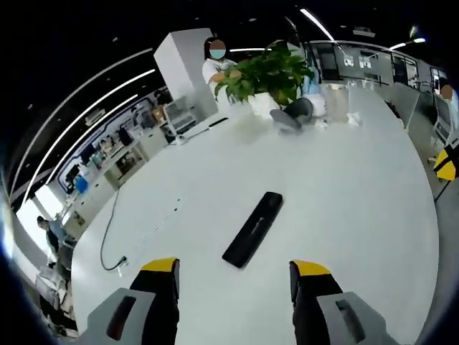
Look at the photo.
Of the white bench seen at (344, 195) and the potted plant, the one in front from the camera's view is the white bench.
From the image, the width of the black remote control is estimated at 1.6 inches.
Straight-line distance, the black remote control seen at (252, 228) to the potted plant seen at (265, 72): 19.2 inches.
